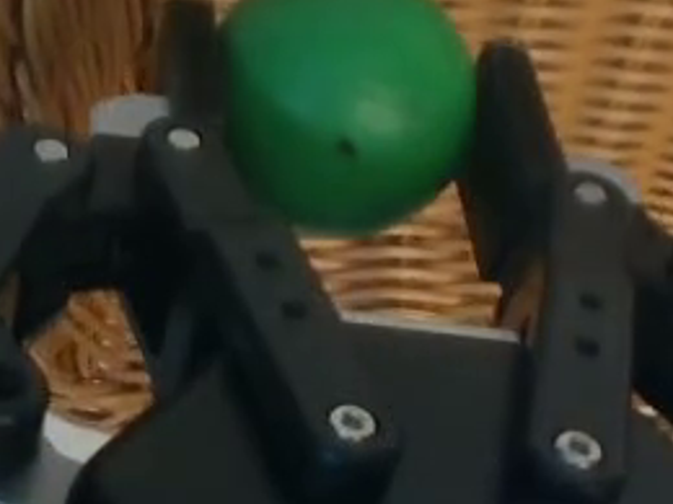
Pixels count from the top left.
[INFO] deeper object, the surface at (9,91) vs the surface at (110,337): the surface at (110,337)
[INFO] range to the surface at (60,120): 12.6 inches
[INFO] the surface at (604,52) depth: 14.4 inches
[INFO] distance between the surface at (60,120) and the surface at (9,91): 0.7 inches
